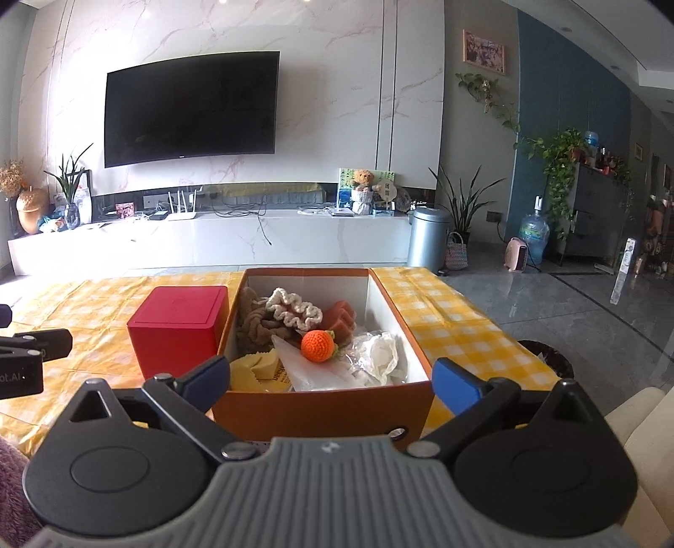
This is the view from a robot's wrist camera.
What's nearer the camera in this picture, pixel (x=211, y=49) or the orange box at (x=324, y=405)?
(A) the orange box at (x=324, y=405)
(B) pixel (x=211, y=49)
A
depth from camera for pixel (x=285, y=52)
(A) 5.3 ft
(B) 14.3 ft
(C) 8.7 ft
A
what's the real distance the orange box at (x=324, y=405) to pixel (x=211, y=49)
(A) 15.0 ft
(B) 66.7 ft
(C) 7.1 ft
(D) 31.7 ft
C
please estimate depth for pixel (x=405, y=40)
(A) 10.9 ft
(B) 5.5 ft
B
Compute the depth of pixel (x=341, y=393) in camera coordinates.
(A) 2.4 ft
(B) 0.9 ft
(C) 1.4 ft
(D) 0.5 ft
B
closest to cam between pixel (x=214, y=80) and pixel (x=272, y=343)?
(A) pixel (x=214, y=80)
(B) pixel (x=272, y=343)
B
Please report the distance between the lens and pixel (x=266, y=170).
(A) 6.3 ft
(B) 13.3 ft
A
